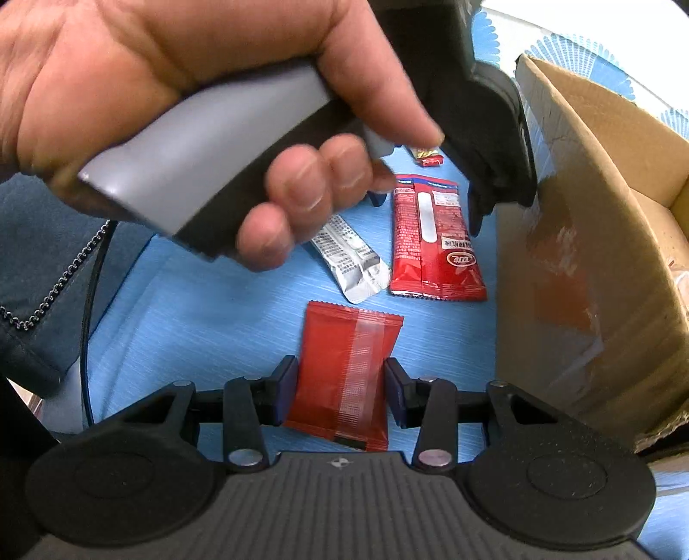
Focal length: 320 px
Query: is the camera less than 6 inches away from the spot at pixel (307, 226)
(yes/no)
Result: yes
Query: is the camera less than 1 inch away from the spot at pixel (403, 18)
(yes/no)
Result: no
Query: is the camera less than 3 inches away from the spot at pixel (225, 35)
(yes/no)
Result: yes
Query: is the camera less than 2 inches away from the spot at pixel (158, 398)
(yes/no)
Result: no
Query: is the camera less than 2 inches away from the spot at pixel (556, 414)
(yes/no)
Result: no
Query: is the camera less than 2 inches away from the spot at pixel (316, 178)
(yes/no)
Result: no
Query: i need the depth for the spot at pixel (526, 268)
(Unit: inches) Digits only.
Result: 6.3
